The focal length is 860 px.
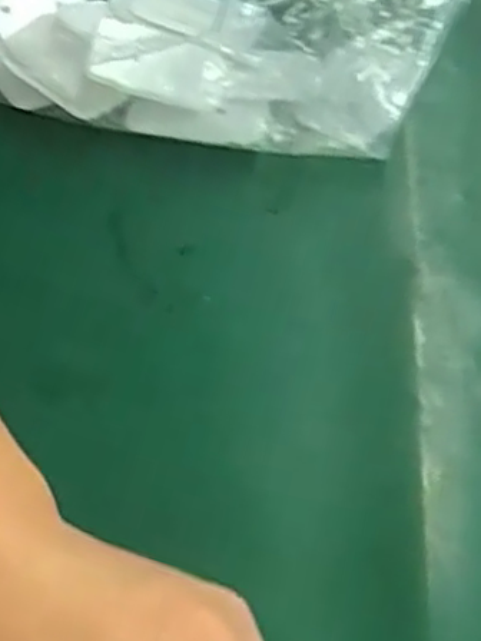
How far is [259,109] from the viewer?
41.5cm

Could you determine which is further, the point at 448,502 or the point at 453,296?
the point at 453,296

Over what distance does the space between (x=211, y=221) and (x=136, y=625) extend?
0.780 feet

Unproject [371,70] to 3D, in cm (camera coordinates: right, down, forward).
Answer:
(5.9, -11.4, 39.2)

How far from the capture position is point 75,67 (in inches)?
15.92

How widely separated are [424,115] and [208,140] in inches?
4.08

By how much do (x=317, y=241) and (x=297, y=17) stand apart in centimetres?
13.4

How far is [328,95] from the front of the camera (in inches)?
15.80

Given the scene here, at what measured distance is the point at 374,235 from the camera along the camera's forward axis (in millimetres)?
386

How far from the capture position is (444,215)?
15.47 inches

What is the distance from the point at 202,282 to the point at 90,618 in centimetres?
22.2

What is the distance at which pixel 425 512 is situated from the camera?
1.088 ft

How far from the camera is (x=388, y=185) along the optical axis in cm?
39.5

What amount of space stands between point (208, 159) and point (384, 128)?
0.277ft

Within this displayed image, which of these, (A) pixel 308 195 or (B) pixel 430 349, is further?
(A) pixel 308 195

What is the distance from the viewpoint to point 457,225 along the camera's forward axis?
1.284 feet

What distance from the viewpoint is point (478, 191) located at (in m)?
0.393

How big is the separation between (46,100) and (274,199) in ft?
0.397

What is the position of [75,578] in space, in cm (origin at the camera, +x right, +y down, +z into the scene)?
(-4.2, 6.6, 21.8)

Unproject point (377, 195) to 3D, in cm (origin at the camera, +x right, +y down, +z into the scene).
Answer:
(6.1, -5.7, 39.4)
